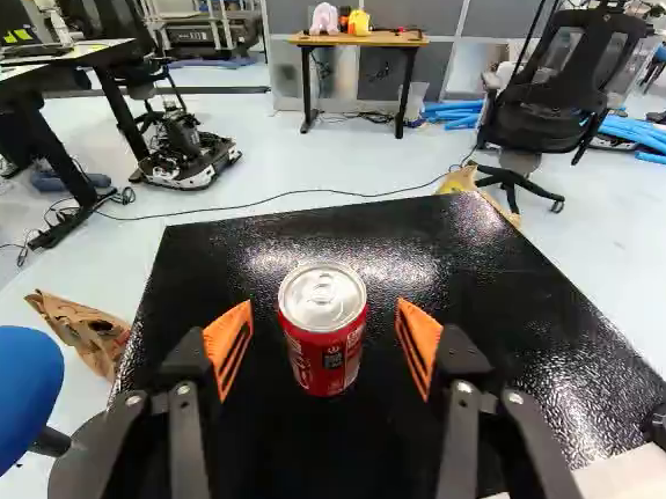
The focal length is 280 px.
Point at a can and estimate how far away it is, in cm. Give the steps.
Location: (322, 298)
Endpoints: (283, 329), (363, 329)
Span in pixels = 363 - 283 = 80 px
True span ~ 4.7 cm
Depth = focal length * true span / span in pixels = 280 * 4.7 / 80 = 16.4 cm
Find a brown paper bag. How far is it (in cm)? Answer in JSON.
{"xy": [97, 334], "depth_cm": 81.4}
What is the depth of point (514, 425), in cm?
10.0
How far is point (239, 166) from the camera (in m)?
2.137
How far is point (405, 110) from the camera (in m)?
2.568
